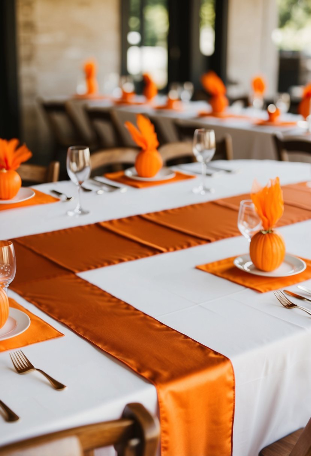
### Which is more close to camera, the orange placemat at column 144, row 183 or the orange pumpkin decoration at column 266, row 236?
orange pumpkin decoration

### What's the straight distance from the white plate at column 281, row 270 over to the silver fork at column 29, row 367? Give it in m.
0.7

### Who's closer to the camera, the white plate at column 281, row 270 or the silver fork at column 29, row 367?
silver fork

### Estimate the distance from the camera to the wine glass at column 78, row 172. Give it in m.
2.8

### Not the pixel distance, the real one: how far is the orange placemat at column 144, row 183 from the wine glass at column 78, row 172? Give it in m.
0.5

